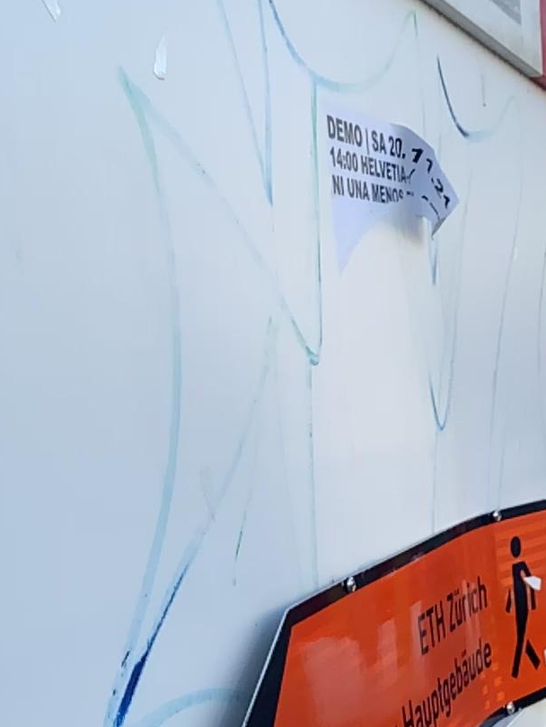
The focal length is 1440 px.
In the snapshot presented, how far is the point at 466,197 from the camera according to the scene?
165 cm

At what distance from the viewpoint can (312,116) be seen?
49.8 inches

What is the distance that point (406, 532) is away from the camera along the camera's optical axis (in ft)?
4.69

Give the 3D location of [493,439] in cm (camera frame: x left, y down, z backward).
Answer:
(-26, 9, -170)

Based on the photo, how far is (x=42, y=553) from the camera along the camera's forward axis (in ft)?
2.79

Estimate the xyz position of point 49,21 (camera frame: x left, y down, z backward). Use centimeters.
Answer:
(13, -20, -91)

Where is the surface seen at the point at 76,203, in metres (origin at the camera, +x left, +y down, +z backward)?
(0.12, -0.10, -0.91)

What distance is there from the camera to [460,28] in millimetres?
1665

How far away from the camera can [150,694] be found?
0.94 meters

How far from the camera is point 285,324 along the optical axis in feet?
3.88

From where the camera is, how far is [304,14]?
4.15 feet

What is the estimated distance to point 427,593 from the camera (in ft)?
4.66
